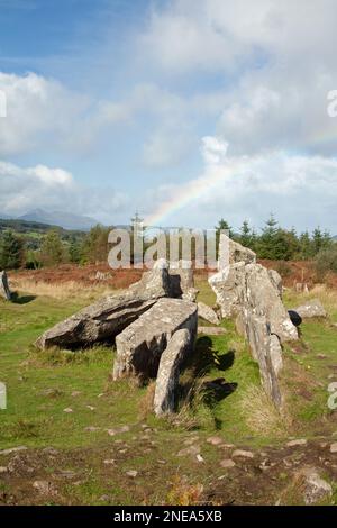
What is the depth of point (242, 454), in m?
7.594
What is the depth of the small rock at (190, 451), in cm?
790.6
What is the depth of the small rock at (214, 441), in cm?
822.7
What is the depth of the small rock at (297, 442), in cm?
792.2
